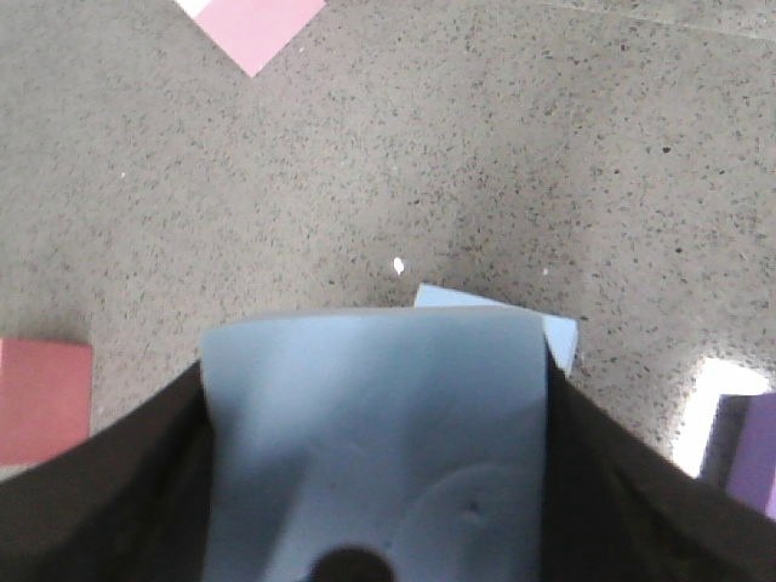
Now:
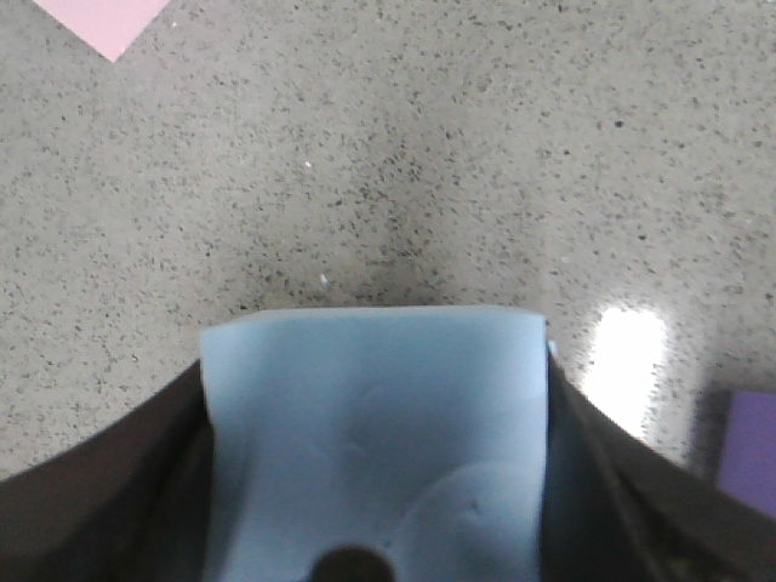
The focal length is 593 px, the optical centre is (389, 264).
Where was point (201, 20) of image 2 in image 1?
[323, 46]
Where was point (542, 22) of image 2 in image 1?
[606, 59]
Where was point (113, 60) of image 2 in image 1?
[252, 75]
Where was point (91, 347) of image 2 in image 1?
[212, 303]
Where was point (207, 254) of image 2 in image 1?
[308, 236]
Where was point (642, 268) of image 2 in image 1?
[675, 278]
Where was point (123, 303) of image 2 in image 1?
[239, 271]
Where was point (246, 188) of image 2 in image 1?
[343, 185]
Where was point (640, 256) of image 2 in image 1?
[675, 267]
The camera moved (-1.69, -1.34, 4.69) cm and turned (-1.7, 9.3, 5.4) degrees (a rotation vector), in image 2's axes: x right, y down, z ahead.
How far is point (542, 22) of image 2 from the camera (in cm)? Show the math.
In image 1: (606, 59)
Lens distortion: small
Without the rotation = (606, 59) rotated by (1.7, -9.3, -5.4) degrees = (484, 34)
Shift in x = 484 - 542 = -58 px
Pixels from centre = 484 - 389 = 95 px
Depth = (focal length * move right - pixels from centre * move ahead) / shift = (593 * (-1.69) - 95 * 4.69) / (-58) = (-1002.17 - 445.55) / (-58) = -1447.72 / (-58) = 25.0 cm
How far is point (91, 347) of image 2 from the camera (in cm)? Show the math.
In image 1: (212, 303)
Lens distortion: small
Without the rotation = (212, 303) rotated by (1.7, -9.3, -5.4) degrees = (105, 310)
Shift in y = 310 - 347 = -37 px
Pixels from centre = 310 - 264 = 46 px
Depth = (focal length * move down - pixels from centre * move ahead) / shift = (593 * (-1.34) - 46 * 4.69) / (-37) = (-794.62 - 215.74) / (-37) = -1010.36 / (-37) = 27.3 cm
